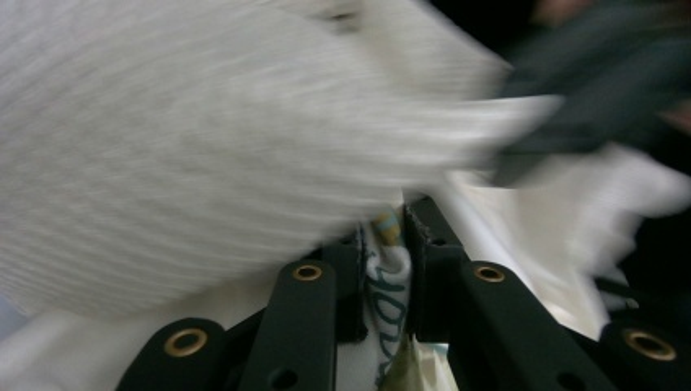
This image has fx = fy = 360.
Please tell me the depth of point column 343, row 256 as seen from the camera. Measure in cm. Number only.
7.9
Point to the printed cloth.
column 383, row 272
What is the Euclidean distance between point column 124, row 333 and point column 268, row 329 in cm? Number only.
6.3
